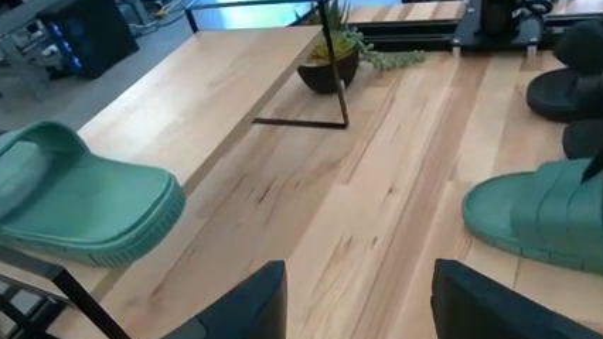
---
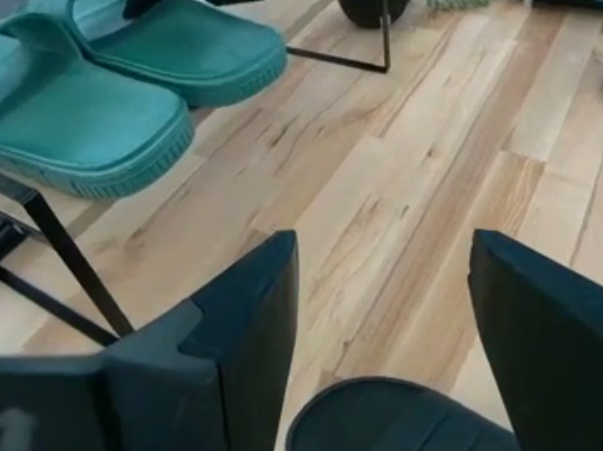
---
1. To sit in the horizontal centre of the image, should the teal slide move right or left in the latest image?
Right.
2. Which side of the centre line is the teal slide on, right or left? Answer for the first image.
Left.
